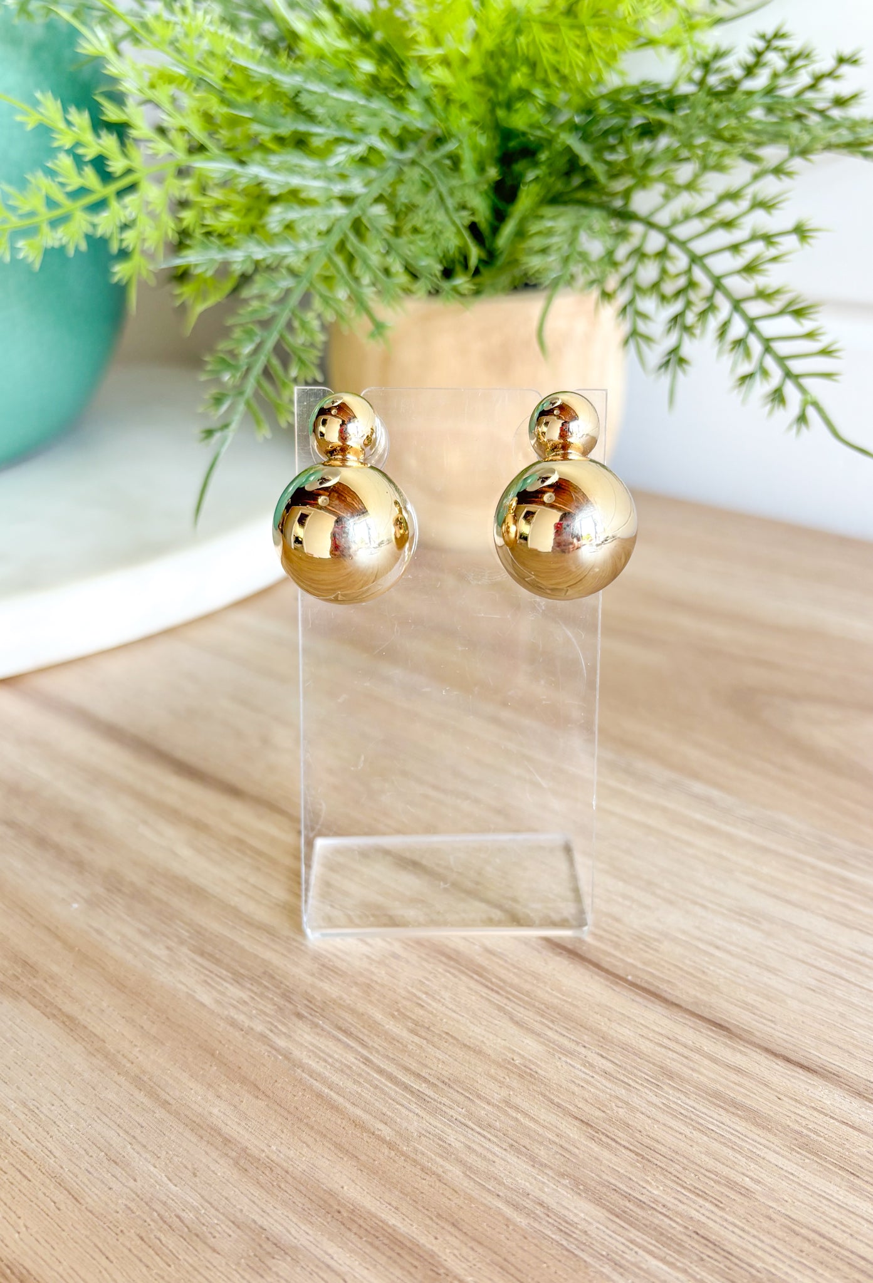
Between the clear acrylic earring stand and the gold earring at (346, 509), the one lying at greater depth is the clear acrylic earring stand.
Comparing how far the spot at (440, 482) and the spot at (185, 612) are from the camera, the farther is the spot at (185, 612).
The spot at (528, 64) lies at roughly 0.305 m from the camera.
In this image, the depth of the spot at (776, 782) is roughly 0.277 m.
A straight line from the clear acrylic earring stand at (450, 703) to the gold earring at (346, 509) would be 0.054 m long.
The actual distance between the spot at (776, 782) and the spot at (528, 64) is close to 0.152 m.
